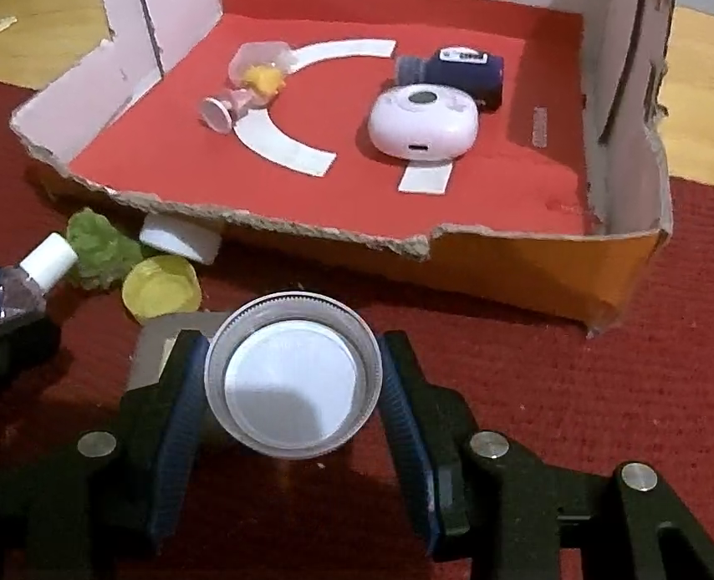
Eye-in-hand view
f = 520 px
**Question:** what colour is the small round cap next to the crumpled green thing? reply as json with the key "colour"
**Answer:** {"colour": "yellow"}

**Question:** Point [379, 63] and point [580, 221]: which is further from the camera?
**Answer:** Point [379, 63]

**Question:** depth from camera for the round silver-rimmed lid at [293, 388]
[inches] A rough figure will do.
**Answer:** 5 in

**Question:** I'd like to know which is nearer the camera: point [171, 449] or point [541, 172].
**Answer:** Point [171, 449]

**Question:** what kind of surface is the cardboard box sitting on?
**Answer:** it's sitting on a dark red, textured cloth or rug.

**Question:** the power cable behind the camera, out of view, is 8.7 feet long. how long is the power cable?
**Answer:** 8.7 feet

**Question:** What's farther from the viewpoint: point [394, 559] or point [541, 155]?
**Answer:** Point [541, 155]

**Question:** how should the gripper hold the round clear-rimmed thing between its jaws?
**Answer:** gently by the rim, without squeezing hard

